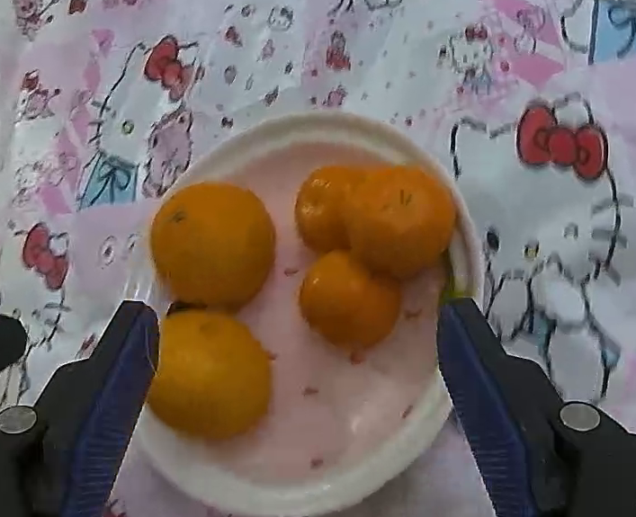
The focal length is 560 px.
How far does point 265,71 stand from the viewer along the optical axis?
0.31m

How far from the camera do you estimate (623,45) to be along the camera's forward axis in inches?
8.32

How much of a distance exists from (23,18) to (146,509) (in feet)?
1.42

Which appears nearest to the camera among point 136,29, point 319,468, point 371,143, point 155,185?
point 319,468

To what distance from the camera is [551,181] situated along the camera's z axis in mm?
216

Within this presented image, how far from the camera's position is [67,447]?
7.6 centimetres

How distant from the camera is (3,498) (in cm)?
6.2

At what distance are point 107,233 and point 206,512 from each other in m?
0.18

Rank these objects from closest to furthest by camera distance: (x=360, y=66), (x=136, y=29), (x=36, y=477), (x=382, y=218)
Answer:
1. (x=36, y=477)
2. (x=382, y=218)
3. (x=360, y=66)
4. (x=136, y=29)

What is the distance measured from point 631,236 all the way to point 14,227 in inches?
14.89

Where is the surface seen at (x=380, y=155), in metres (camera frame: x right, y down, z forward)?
(0.029, -0.048, 0.255)

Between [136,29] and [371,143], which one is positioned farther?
[136,29]

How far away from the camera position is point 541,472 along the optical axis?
74 mm

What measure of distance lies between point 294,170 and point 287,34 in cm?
8.9

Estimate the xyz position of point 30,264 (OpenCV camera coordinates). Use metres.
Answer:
(-0.197, 0.010, 0.348)

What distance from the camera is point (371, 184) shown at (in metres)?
0.22

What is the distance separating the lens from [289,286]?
0.28 metres

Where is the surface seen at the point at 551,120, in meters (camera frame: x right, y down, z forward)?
(0.102, -0.057, 0.222)

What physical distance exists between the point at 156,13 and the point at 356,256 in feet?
0.94

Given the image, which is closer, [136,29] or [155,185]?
[155,185]

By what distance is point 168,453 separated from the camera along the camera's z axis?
256mm

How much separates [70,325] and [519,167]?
0.927ft

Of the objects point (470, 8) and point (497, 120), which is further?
point (470, 8)
